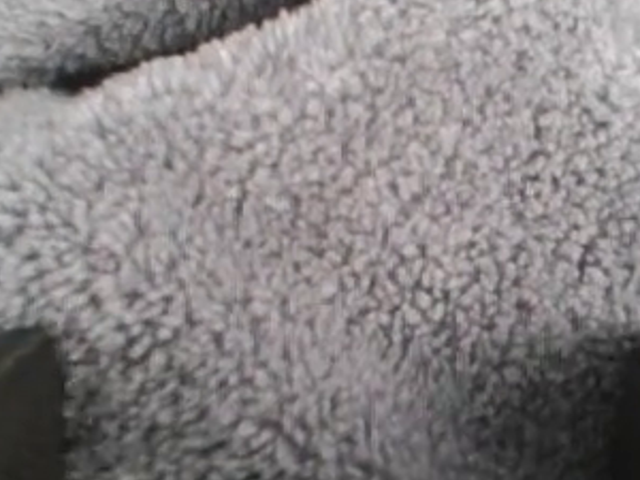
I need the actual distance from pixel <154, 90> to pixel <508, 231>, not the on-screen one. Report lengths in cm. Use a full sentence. The actual distance between pixel <154, 90> and pixel <508, 231> is close to 4.4 centimeters.
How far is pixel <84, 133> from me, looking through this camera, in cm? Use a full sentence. Pixel <84, 133> sits 12.2 centimeters from the camera.
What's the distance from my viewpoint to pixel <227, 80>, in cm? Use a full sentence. The depth of pixel <227, 80> is 12.3 centimeters.
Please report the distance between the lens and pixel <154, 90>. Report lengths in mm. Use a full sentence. The camera is separated from pixel <154, 90> by 123 millimeters.
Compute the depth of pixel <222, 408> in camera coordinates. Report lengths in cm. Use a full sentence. The distance between the lens and pixel <222, 408> is 11.3 centimeters.
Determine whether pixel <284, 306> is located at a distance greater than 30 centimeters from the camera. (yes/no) No
